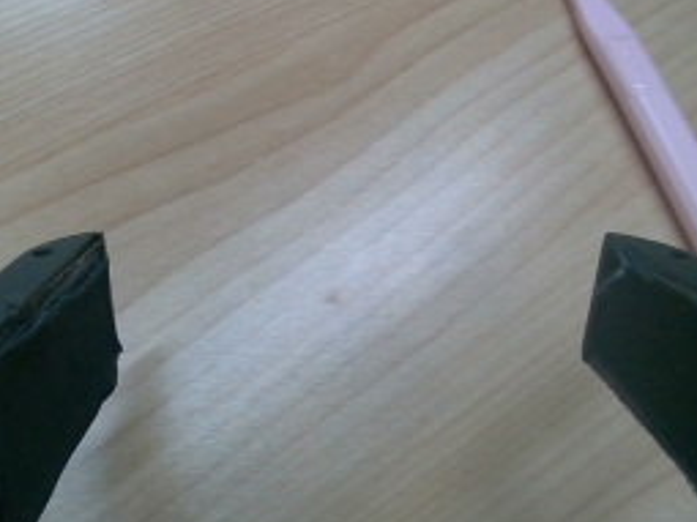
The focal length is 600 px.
The straight-line distance between the spot at 211,326 and the toothbrush at pixel 668,138 is 130 millimeters.
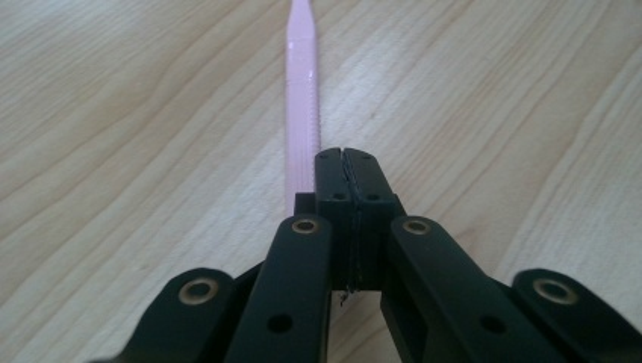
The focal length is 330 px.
The straight-line distance between the pink handle at pixel 302,106 and the spot at 312,133 is 15 millimeters.
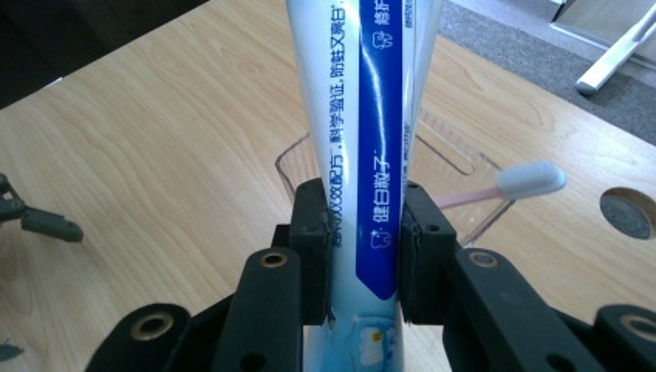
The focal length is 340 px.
The straight-line distance between the pink toothbrush at pixel 515,186 and the spot at 519,107 is 233 millimeters.
